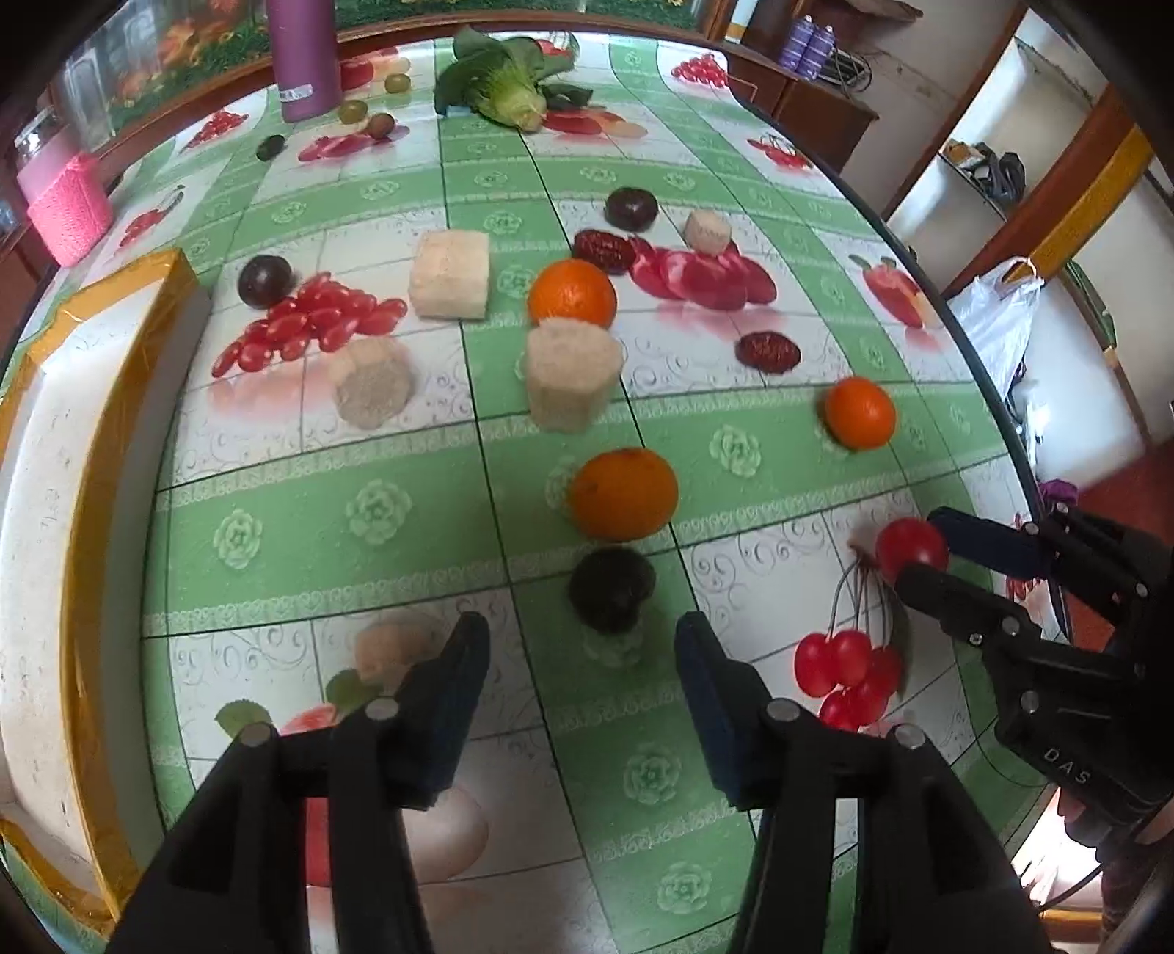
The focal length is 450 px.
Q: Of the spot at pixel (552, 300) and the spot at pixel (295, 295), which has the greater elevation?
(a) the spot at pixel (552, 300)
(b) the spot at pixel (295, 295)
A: a
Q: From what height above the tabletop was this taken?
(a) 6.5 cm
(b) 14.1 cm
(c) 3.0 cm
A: b
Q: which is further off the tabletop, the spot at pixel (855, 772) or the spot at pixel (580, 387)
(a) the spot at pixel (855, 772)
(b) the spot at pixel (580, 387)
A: a
